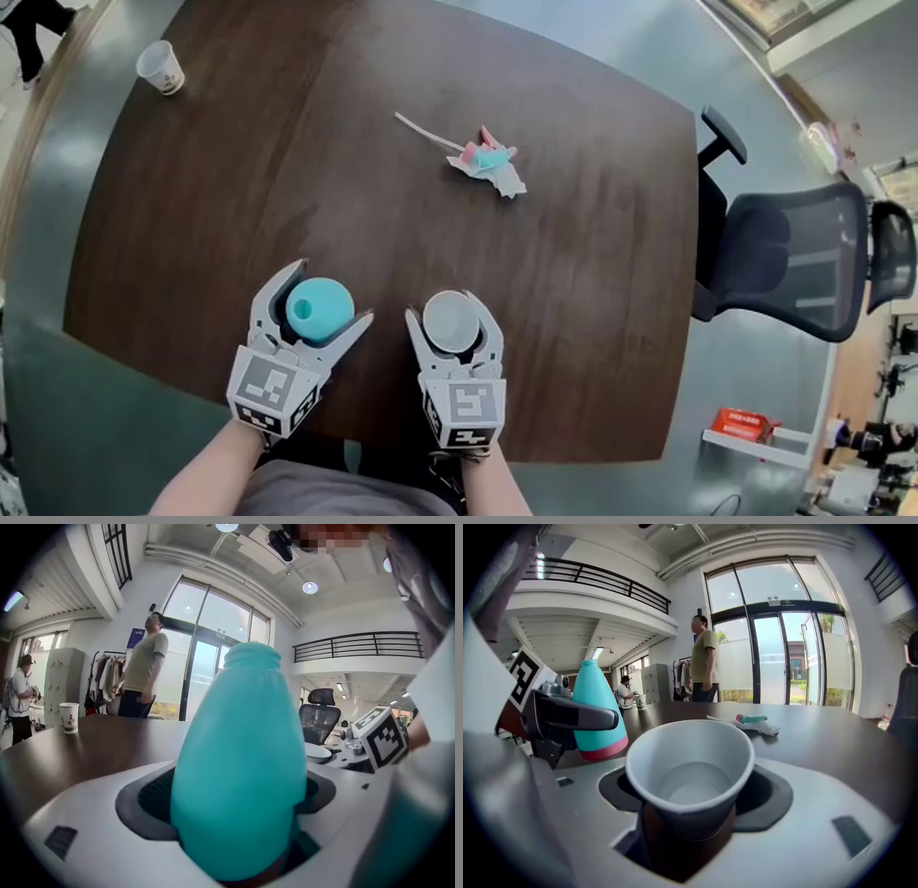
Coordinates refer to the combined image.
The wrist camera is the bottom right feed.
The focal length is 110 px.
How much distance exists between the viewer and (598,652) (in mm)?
2603

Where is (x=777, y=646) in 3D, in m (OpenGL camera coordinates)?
(1.839, 1.185, -1.817)

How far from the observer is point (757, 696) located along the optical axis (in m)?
2.25

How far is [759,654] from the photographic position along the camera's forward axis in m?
2.06

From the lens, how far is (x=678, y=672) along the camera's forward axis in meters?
2.54

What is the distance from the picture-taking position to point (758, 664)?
211.0 cm

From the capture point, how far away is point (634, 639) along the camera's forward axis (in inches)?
124.99

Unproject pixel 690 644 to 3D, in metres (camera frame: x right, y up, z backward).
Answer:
(-0.033, 1.502, -2.643)

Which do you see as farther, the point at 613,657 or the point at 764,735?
the point at 613,657

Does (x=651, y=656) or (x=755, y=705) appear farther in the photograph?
(x=651, y=656)

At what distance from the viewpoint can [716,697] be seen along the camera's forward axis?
274.4 centimetres

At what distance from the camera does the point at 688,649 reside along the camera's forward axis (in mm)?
2722

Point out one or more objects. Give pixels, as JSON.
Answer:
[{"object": "white paper cup", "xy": [690, 766]}]

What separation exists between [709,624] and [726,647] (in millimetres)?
733

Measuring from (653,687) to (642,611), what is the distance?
2.06 m

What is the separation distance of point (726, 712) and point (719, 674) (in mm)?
2449

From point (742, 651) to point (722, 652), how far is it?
19.72 inches

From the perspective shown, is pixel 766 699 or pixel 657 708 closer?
pixel 657 708
